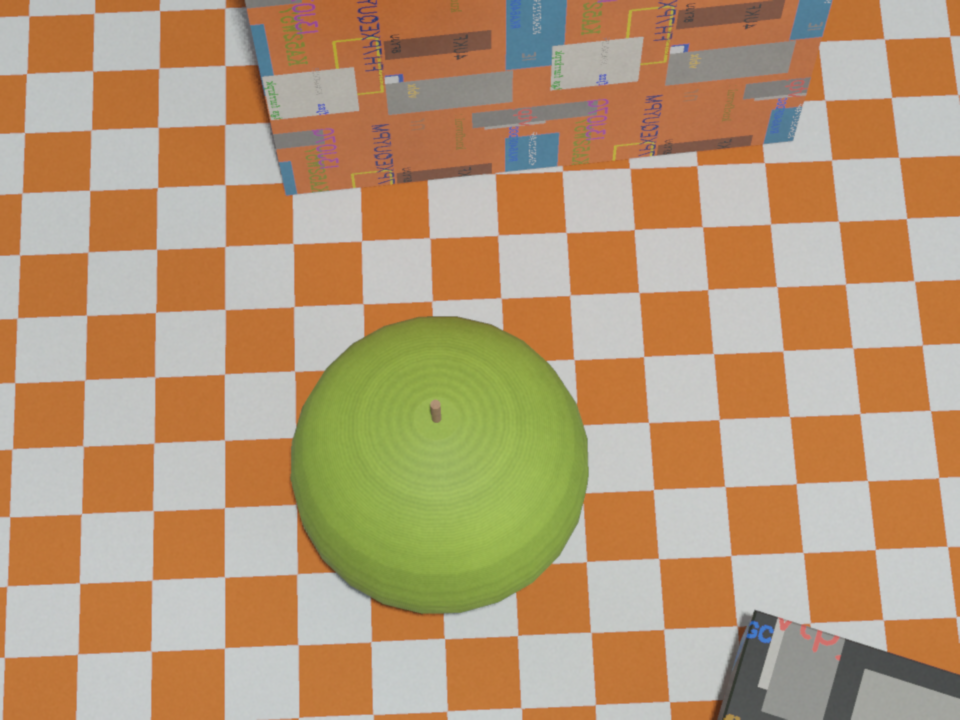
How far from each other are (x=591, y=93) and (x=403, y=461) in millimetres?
130

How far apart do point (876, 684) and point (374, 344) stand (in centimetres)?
15.5

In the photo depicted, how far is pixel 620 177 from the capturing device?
647 millimetres

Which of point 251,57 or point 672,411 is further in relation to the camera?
point 251,57

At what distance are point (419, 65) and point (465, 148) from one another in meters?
0.053

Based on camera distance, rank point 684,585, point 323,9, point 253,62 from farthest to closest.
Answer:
1. point 253,62
2. point 684,585
3. point 323,9

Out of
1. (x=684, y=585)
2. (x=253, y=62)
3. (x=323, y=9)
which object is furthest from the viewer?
(x=253, y=62)

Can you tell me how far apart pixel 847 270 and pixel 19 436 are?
0.244 metres

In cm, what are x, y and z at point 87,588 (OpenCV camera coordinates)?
(-10.9, 6.3, 60.2)

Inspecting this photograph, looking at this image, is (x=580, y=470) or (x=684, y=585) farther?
(x=684, y=585)

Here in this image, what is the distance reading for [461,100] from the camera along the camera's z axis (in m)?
0.602

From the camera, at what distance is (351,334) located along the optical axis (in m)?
0.629

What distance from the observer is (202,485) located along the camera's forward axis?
2.010 ft

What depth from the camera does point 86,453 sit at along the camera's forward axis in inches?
24.27

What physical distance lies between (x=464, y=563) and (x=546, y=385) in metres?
0.051

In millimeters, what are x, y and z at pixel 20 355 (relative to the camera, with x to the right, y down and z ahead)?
(-133, -1, 627)

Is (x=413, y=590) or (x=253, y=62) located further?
(x=253, y=62)

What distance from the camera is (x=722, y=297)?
2.075ft

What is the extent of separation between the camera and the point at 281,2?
54.3 cm

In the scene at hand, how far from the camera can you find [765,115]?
632 millimetres

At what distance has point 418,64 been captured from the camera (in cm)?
58.0

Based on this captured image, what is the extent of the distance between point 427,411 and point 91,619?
124 mm

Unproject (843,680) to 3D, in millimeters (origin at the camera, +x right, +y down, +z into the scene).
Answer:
(93, 82, 555)
